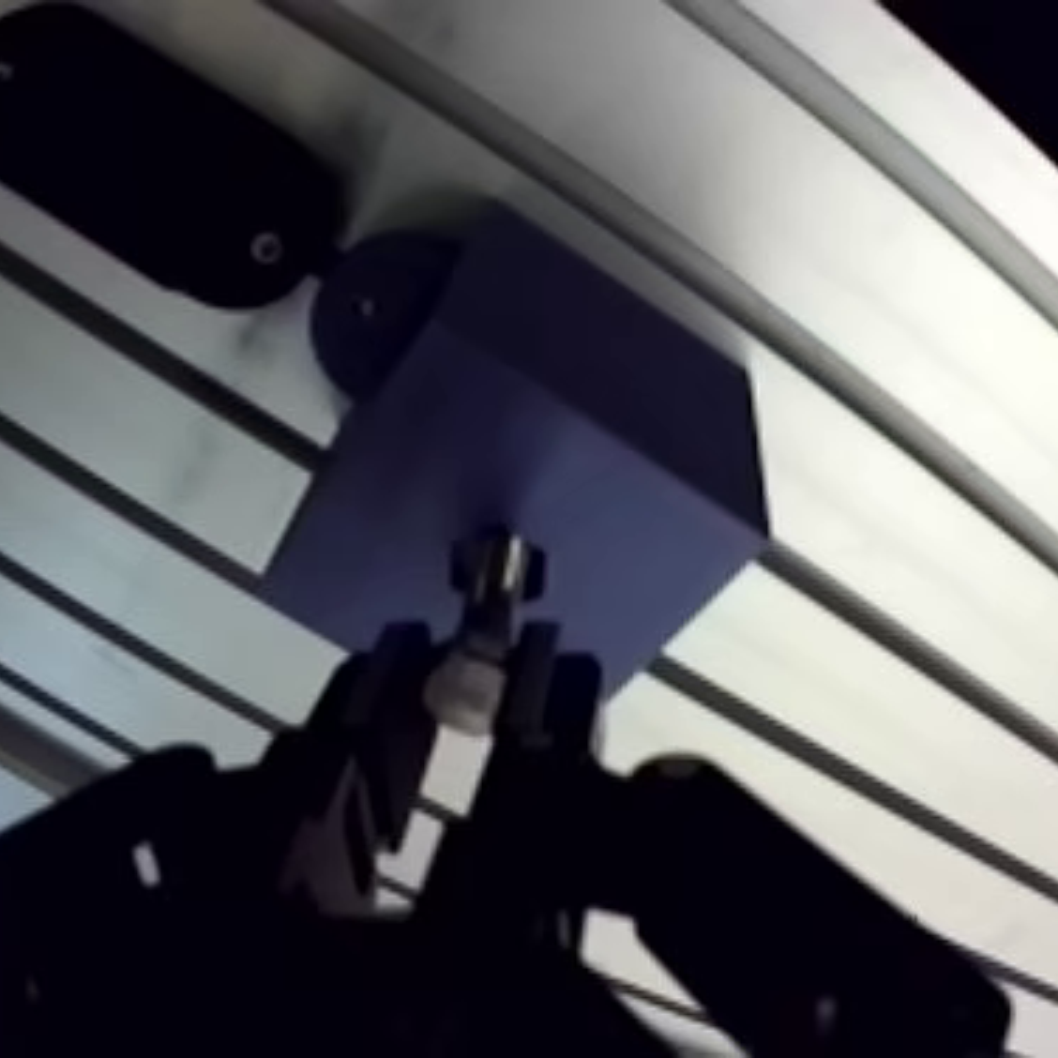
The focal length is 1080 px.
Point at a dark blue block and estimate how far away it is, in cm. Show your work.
Location: (555, 423)
Edges: (375, 397), (700, 610)
Size in pixels = sqrt((700 - 375)^2 + (610 - 397)^2) = 389 px
Real size: about 7.3 cm
Distance from the camera = focal length * real size / size in pixels = 1080 * 7.3 / 389 = 20.3 cm
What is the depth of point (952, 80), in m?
0.213
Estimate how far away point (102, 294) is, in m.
0.243
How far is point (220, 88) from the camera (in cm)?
21.4
